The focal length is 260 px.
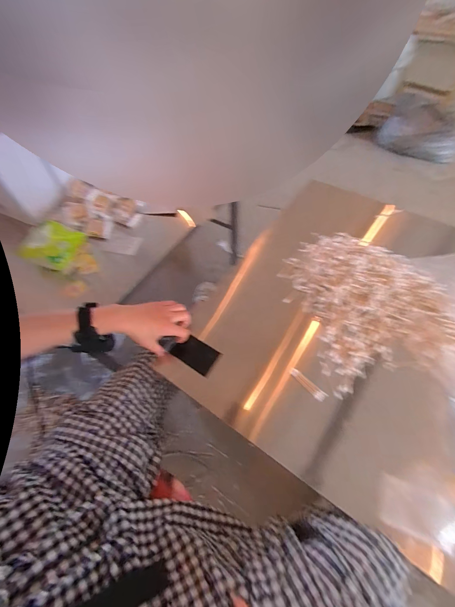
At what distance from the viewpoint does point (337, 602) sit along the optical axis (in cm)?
31.1

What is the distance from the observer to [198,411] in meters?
0.925

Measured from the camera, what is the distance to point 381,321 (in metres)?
0.561

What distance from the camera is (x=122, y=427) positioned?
18.94 inches

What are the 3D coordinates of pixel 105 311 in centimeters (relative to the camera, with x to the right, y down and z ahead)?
(-21.3, 1.3, 44.7)

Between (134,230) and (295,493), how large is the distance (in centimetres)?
97.3

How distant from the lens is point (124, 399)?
1.704 ft

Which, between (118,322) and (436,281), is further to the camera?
(436,281)

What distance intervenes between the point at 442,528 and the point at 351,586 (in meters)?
0.183

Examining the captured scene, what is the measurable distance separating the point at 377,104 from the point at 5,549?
2.909 m

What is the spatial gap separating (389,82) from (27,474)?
9.095 ft

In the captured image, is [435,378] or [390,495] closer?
[390,495]

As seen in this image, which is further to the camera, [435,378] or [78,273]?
[78,273]

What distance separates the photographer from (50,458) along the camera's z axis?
40.5cm

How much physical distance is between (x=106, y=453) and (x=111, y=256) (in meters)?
0.510

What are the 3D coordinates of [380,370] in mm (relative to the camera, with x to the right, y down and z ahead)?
(312, 136, 523)

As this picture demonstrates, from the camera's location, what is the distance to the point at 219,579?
33.2 cm

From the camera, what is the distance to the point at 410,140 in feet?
5.481

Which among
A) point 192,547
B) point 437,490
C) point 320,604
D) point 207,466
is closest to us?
point 320,604

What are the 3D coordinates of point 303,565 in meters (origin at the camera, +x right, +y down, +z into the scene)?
(0.103, 0.357, 0.348)

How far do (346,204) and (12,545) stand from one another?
1091 mm

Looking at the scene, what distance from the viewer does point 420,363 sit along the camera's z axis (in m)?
0.517

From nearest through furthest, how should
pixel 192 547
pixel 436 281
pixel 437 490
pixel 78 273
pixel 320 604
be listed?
pixel 320 604 → pixel 192 547 → pixel 437 490 → pixel 436 281 → pixel 78 273
